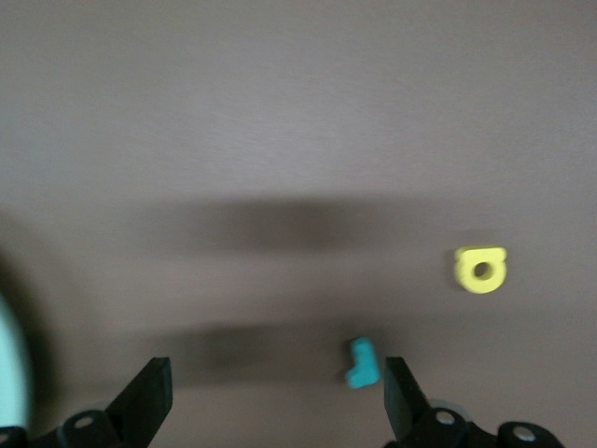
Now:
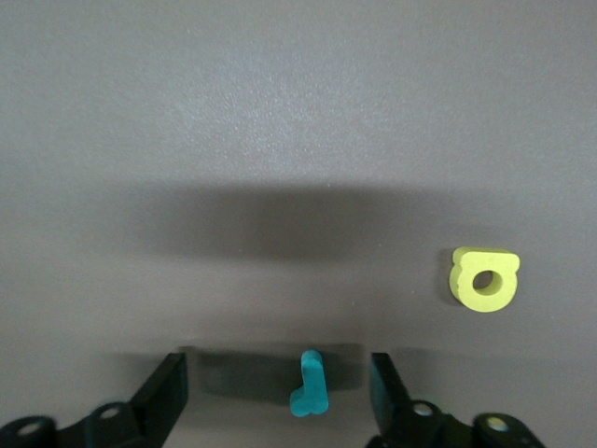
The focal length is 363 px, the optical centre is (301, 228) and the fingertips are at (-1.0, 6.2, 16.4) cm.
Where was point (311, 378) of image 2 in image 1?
[363, 359]
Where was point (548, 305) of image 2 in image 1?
[532, 283]
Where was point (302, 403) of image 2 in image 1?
[357, 378]
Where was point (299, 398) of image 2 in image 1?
[354, 374]
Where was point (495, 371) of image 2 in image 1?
[497, 338]
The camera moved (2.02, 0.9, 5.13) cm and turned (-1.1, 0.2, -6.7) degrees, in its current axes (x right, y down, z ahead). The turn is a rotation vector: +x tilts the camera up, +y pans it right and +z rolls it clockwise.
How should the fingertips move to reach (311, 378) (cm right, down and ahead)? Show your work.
In image 1: (363, 359)
Lens distortion: small
With the camera's turn undone = (363, 359) rotated by (1.1, -0.2, 6.7) degrees = (346, 357)
Parallax in x = 346 - 311 = 35 px
Pixels from centre = 346 - 301 = 45 px
Depth = (focal length * move right - pixels from centre * move ahead) / parallax = (363 * 2.02 - 45 * 5.13) / 35 = (733.26 - 230.85) / 35 = 502.41 / 35 = 14.4 cm
Right of the camera = (x - centre x) * depth / focal length = (311 - 301) * 14.4 / 363 = 0.4 cm
Down from the camera = (y - centre y) * depth / focal length = (378 - 228) * 14.4 / 363 = 6.0 cm
From the fingertips = (right, down, depth) - fingertips = (0.4, 6.0, 14.4) - (-1.0, 6.2, 16.4) = (1.4, -0.2, -2.0) cm
Would the fingertips close on that exact spot? yes
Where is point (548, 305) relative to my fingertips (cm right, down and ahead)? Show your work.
In image 1: (532, 283)
Lens distortion: small
With the camera's turn undone = (532, 283) rotated by (1.1, -0.2, 6.7) degrees = (522, 302)
Parallax in x = 522 - 548 = -26 px
Pixels from centre = 522 - 301 = 221 px
Depth = (focal length * move right - pixels from centre * move ahead) / parallax = (363 * 2.02 - 221 * 5.13) / (-26) = (733.26 - 1133.73) / (-26) = -400.47 / (-26) = 15.4 cm
Right of the camera: about 10.7 cm
Down from the camera: about 3.3 cm
From the fingertips = (right, down, depth) - fingertips = (10.7, 3.3, 15.4) - (-1.0, 6.2, 16.4) = (11.7, -2.9, -1.0) cm
Would the fingertips close on that exact spot? no
